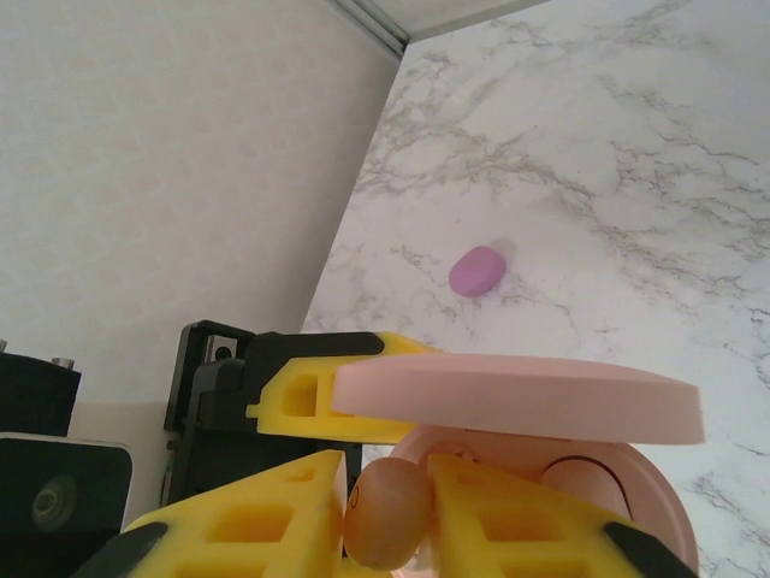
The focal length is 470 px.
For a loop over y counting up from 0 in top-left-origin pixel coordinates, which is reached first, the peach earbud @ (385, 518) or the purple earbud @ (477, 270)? the purple earbud
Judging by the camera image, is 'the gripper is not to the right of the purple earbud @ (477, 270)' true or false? true
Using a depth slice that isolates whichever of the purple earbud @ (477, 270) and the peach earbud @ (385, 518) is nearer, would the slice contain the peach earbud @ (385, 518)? yes
